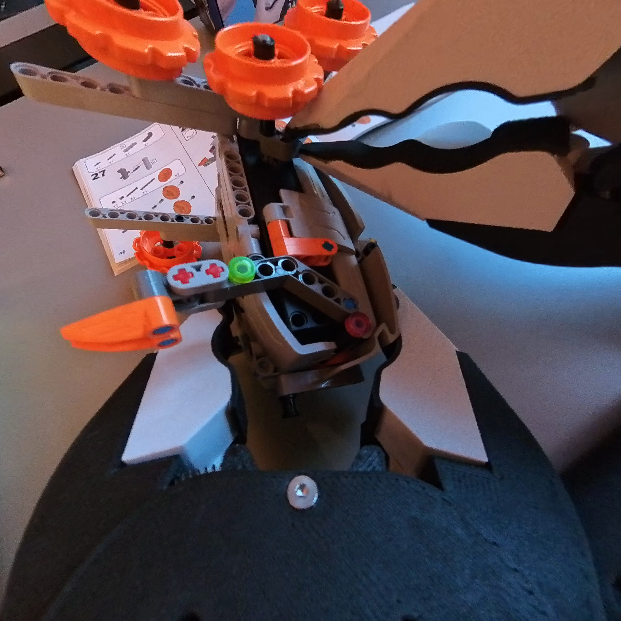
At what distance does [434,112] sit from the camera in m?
0.21

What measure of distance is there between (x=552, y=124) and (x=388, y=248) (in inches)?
3.82

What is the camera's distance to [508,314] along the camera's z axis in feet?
0.51

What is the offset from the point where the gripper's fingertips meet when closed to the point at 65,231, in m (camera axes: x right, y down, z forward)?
(-0.190, -0.047, 0.049)

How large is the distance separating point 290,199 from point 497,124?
21.1cm

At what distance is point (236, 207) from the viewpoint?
0.10 metres

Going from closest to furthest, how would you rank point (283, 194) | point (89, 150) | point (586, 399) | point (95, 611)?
point (95, 611) < point (283, 194) < point (586, 399) < point (89, 150)

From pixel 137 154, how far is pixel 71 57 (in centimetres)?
19.4

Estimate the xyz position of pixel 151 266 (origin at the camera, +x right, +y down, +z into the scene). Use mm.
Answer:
(-102, -28, 167)

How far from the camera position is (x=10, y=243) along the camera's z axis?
0.20 meters

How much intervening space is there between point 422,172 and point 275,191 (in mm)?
58

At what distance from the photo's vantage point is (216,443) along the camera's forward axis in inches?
2.72

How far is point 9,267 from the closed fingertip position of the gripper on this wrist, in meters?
0.23

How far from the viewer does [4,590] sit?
0.13 meters

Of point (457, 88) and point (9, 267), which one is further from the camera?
point (9, 267)

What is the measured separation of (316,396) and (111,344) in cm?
10.6

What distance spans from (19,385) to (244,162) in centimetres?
19.4

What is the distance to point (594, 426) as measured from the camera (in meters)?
0.13

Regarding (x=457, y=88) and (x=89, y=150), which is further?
(x=89, y=150)

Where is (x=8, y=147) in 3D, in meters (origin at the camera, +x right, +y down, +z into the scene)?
(-0.278, -0.150, 0.241)

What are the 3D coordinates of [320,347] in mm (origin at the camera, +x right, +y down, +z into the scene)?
(3, 12, 86)

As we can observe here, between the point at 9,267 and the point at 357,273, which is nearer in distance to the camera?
the point at 357,273

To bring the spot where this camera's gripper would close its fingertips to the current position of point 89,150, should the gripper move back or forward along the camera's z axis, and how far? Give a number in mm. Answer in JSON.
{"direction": "forward", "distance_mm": 78}

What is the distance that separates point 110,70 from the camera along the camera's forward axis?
270 millimetres

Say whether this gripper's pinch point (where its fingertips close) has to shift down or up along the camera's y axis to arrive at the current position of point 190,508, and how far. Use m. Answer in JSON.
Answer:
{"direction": "down", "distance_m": 0.051}

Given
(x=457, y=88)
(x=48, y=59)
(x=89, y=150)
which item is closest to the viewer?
(x=457, y=88)

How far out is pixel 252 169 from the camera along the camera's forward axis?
0.11 m
